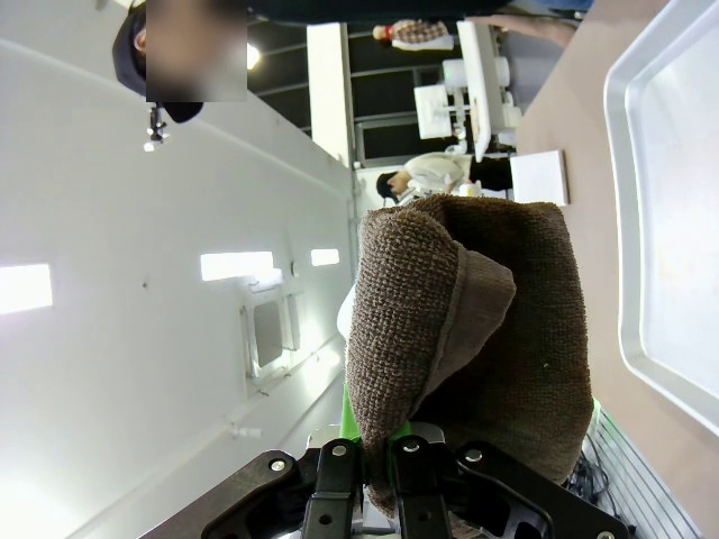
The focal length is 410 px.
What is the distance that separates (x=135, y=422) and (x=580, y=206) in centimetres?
216.0

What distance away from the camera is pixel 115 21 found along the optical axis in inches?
67.84

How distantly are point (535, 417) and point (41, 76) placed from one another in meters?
2.170

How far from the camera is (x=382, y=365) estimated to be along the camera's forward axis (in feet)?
0.350

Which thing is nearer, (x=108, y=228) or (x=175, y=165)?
(x=108, y=228)

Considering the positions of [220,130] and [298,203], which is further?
[298,203]

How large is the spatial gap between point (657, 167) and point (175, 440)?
99.11 inches

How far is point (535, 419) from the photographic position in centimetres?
13.1

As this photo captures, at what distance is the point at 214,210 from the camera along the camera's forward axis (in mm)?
2778

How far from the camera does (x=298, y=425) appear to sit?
148.60 inches

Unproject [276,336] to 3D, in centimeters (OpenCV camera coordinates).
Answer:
(-72.7, 51.8, 355.7)

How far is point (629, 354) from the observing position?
16.16 inches

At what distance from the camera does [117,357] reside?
1.800 m

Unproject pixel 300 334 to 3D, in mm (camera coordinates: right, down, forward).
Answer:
(-587, 563, 4053)

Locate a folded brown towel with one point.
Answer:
(473,326)

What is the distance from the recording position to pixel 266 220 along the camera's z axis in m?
3.557

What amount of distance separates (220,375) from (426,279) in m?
2.838

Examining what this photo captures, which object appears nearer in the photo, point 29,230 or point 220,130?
point 29,230
